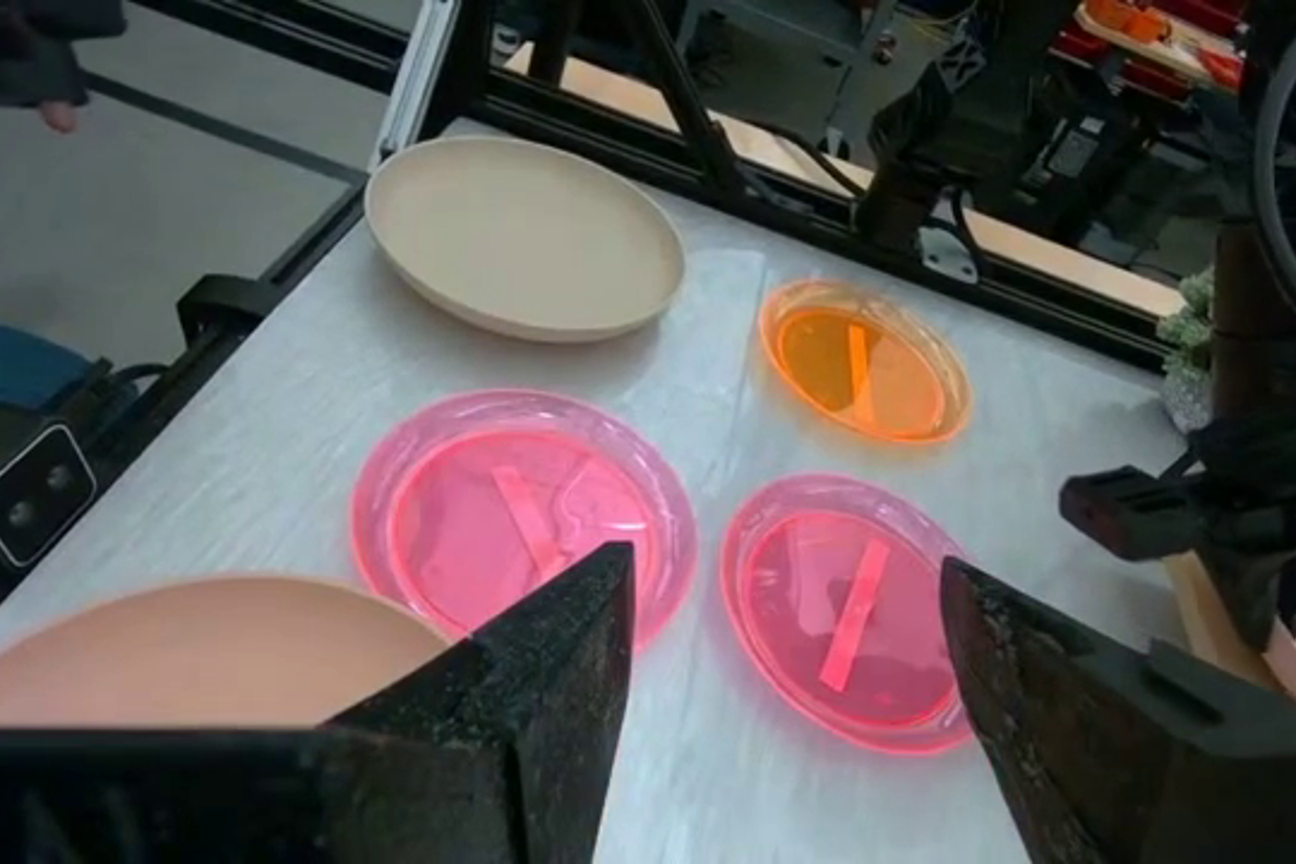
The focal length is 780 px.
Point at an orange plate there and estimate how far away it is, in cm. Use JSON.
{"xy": [860, 358], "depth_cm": 53.9}
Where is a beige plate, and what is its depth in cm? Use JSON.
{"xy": [524, 238], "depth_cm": 51.0}
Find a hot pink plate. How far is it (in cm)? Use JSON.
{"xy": [510, 478], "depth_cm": 37.7}
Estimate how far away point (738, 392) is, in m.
0.48
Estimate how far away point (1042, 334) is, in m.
0.64
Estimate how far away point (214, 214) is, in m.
1.59
